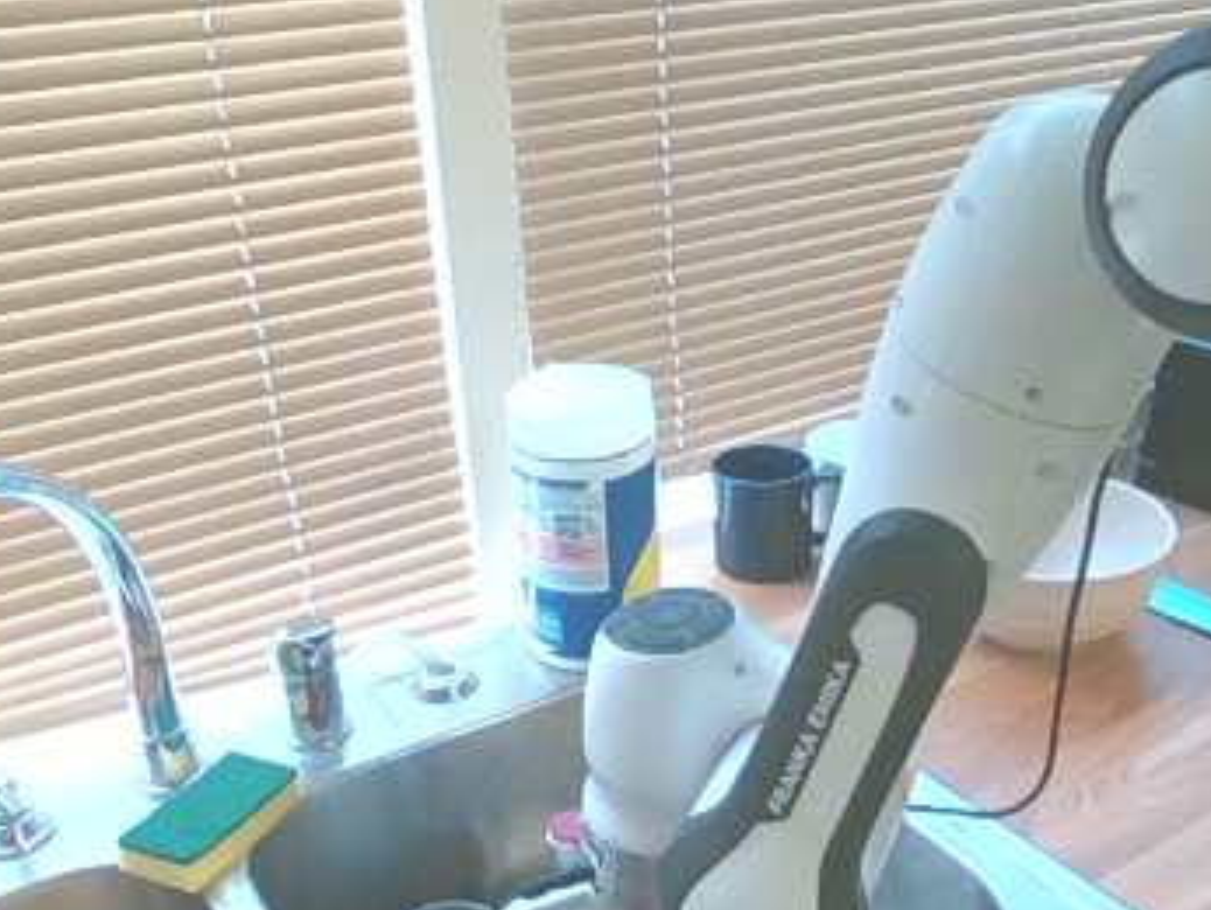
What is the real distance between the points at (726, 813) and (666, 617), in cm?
14.5
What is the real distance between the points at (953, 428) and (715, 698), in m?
0.227
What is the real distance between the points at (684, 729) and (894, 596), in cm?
19.9
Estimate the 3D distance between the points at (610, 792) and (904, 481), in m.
0.281
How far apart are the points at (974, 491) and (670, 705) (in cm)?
22.4
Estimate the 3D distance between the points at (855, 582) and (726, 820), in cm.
12.7
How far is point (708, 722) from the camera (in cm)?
69.7
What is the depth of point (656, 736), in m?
0.698
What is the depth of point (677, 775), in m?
0.708
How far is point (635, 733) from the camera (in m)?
0.702
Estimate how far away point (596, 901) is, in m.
0.773
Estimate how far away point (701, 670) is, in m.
0.686
